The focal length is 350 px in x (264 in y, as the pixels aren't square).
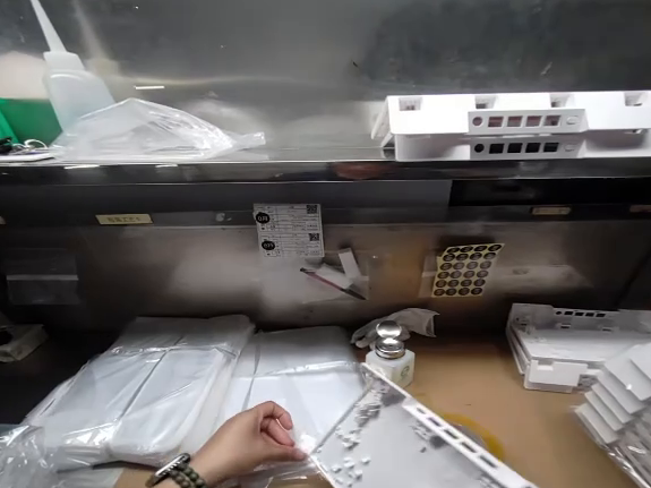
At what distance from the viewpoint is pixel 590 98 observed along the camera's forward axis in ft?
1.052

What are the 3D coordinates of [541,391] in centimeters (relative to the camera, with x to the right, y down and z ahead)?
(30.9, 27.6, 44.3)

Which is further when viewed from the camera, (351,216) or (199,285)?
(351,216)

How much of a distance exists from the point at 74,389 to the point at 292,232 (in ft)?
1.325

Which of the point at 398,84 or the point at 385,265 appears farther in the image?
the point at 385,265

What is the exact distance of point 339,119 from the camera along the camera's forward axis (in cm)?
47.7

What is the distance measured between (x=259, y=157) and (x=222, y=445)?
42.8cm

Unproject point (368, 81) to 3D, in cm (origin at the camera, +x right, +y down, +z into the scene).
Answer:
(5.0, -23.5, 46.0)

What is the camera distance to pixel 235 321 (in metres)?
0.627

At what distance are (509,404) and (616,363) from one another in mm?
162

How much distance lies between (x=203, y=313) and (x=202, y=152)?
41.5cm

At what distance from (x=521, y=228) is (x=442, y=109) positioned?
1.026 feet

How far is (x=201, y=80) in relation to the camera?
0.476 metres

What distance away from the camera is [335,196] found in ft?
2.873

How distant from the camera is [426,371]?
50.5cm

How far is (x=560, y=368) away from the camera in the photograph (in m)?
0.438

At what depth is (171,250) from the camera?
2.387 ft

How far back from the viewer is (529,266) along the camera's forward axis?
1.843 feet

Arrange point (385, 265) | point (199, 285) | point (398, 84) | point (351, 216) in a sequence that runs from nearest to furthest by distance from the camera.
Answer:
point (398, 84)
point (385, 265)
point (199, 285)
point (351, 216)

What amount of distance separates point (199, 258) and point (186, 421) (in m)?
0.446

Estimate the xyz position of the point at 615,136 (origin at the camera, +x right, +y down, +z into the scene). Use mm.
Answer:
(255, -122, 329)

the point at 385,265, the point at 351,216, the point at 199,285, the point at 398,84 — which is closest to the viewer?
the point at 398,84

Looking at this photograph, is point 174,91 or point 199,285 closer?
point 174,91
